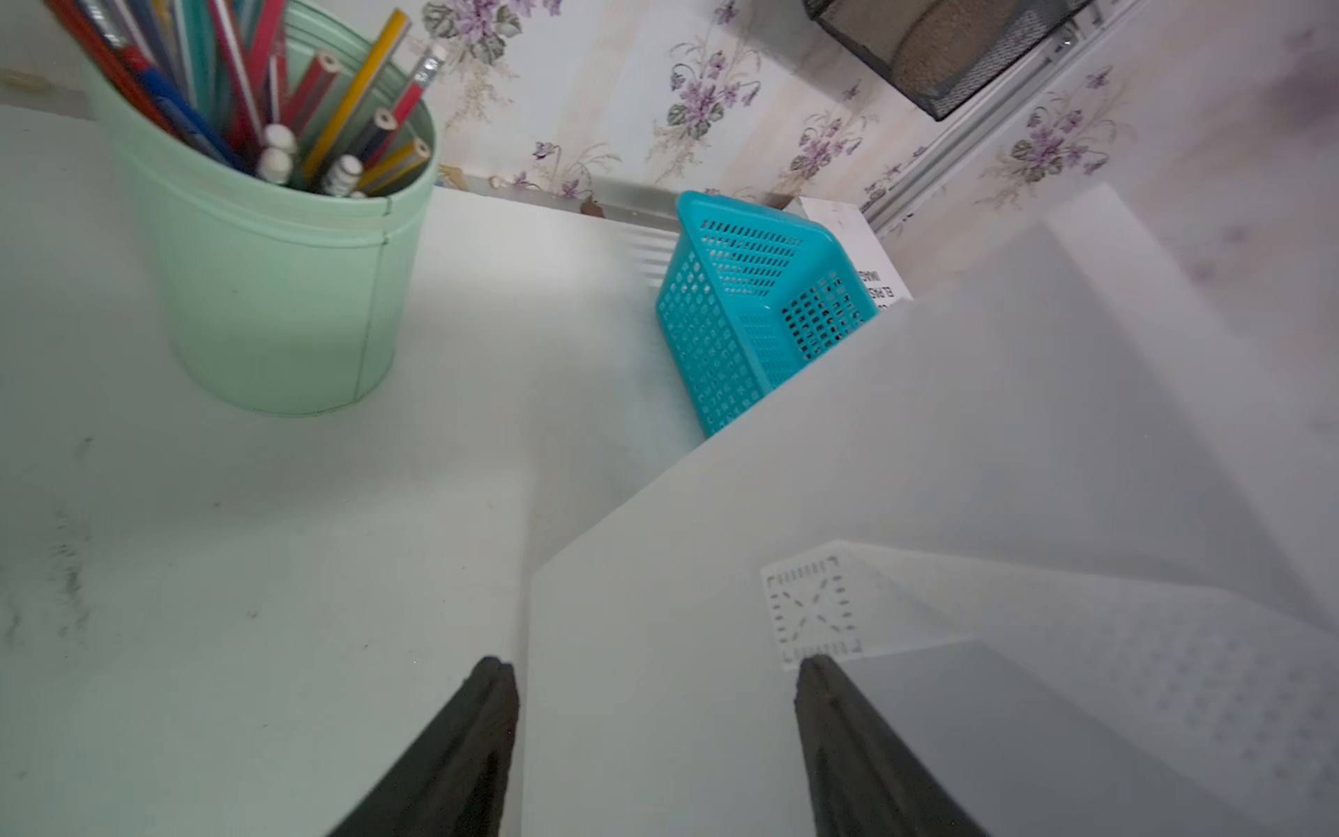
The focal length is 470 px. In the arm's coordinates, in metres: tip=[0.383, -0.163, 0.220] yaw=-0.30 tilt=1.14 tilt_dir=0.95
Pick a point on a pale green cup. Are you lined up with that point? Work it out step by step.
Pale green cup: pixel (281, 268)
Going straight down, the gripper lands at: (431, 715)
Error right in the picture ≈ -0.111 m
Error up in the picture ≈ 0.133 m
Picture right, in the arm's axes = (cos(yaw), sin(yaw)) = (cos(-0.30), sin(-0.30)) = (0.955, -0.296)
Picture up, in the arm's axes = (-sin(yaw), cos(yaw)) = (0.296, 0.955)
Move = error right × picture right + error up × picture up = -0.111 × (0.955, -0.296) + 0.133 × (0.296, 0.955) = (-0.067, 0.160) m
New position = tip + move = (0.383, -0.163) + (-0.067, 0.160) = (0.316, -0.003) m
Distance to move = √((-0.067)² + 0.160²) = 0.173 m
Lined up (within 0.02 m)? 0.173 ≥ 0.02, so no
